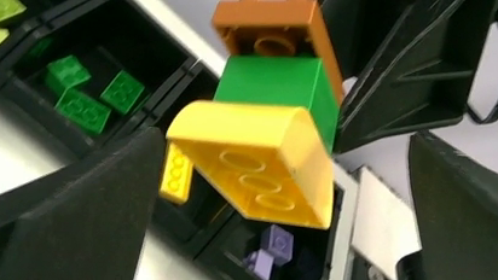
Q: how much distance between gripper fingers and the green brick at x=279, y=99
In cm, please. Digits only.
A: 1.9
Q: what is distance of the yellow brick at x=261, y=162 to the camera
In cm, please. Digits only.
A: 12.0
